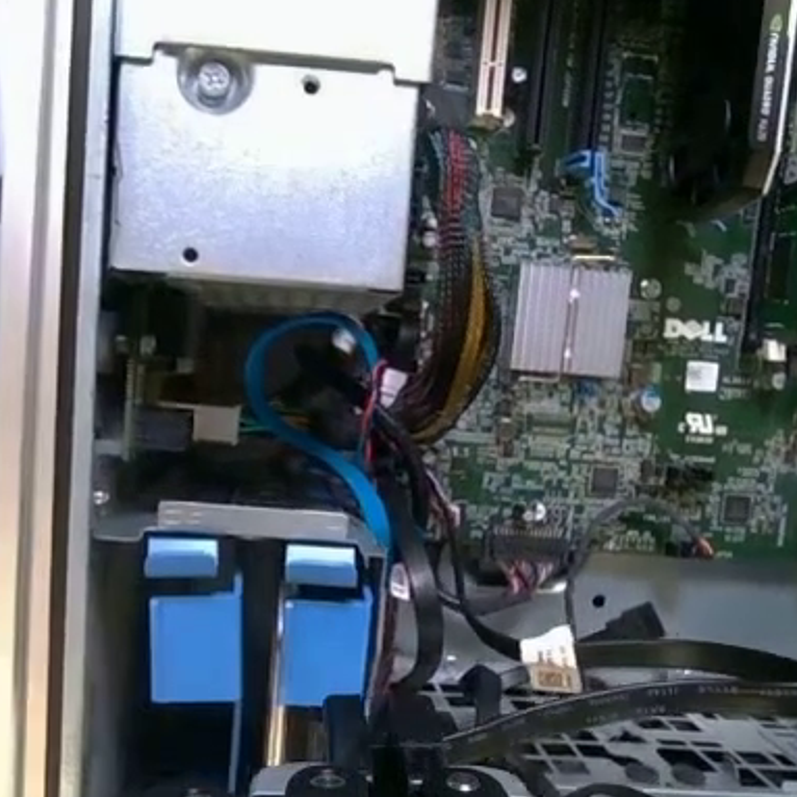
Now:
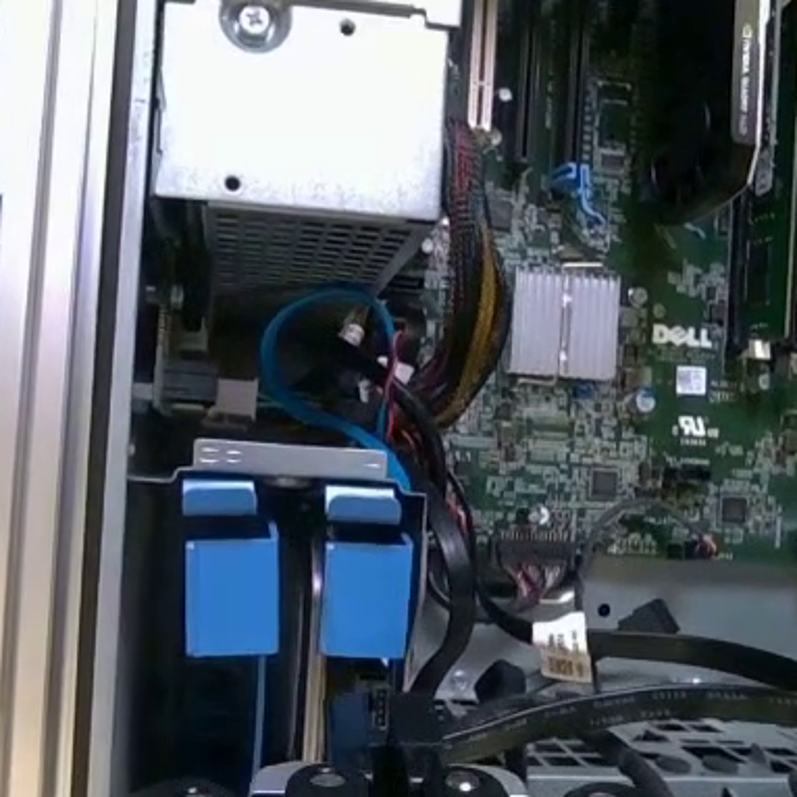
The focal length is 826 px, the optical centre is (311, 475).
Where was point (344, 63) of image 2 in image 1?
[311, 123]
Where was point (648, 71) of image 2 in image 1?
[678, 42]
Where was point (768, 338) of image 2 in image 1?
[784, 340]
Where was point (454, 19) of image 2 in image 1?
[423, 74]
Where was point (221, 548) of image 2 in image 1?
[185, 605]
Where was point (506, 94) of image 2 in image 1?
[520, 75]
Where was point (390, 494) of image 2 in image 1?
[349, 556]
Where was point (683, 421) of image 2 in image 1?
[690, 418]
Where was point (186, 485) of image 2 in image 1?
[151, 545]
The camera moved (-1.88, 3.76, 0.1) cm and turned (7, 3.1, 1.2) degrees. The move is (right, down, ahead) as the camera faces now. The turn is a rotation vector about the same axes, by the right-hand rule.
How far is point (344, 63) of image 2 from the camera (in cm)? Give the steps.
In image 1: (311, 123)
Lens distortion: small
With the camera's turn undone = (311, 123) rotated by (-7, -3.1, -1.2) degrees = (261, 237)
Shift in y = 237 - 63 = 174 px
Pixels from centre = 237 - 475 = -238 px
Depth = (focal length * move down - pixels from centre * move ahead) / shift = (826 * 3.76 - (-238) * 0.1) / 174 = (3105.76 - (-23.8)) / 174 = 3129.56 / 174 = 18.0 cm
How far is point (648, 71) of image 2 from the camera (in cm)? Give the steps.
In image 1: (678, 42)
Lens distortion: small
With the camera's turn undone = (678, 42) rotated by (-7, -3.1, -1.2) degrees = (600, 165)
Shift in y = 165 - 71 = 94 px
Pixels from centre = 165 - 475 = -310 px
Depth = (focal length * move down - pixels from centre * move ahead) / shift = (826 * 3.76 - (-310) * 0.1) / 94 = (3105.76 - (-31)) / 94 = 3136.76 / 94 = 33.4 cm
